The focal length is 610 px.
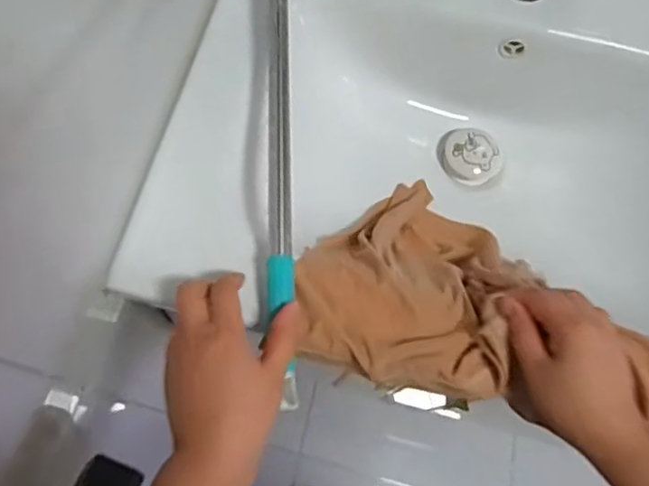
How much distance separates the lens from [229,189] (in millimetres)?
537

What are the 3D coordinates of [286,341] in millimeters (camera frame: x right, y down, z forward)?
(-29, 67, 451)

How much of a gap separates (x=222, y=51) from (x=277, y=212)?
0.18 m

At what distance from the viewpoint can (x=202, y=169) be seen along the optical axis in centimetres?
53.7

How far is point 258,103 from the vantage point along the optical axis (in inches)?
22.22

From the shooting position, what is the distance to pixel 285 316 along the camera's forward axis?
18.01 inches

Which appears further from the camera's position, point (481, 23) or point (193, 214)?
point (481, 23)

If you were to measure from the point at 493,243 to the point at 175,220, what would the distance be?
0.33 metres

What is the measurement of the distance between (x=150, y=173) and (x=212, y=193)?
57 millimetres

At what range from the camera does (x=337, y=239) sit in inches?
23.66

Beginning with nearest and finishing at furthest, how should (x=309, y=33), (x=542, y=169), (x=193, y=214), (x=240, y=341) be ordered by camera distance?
1. (x=240, y=341)
2. (x=193, y=214)
3. (x=309, y=33)
4. (x=542, y=169)

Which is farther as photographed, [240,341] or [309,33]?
[309,33]

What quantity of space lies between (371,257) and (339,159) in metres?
0.16

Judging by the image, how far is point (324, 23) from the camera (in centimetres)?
61.4

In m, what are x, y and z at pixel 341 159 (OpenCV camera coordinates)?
(0.016, -0.093, 0.659)

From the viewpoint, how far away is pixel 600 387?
433 millimetres

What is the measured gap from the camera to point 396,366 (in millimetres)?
500

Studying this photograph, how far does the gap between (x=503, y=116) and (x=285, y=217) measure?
12.91 inches

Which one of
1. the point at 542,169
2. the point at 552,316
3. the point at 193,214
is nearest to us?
the point at 552,316

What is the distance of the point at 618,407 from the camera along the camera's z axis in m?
0.43

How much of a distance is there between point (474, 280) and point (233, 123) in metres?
0.26

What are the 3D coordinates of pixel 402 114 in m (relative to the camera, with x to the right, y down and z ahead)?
(0.086, -0.148, 0.683)

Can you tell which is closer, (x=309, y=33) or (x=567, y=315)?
(x=567, y=315)
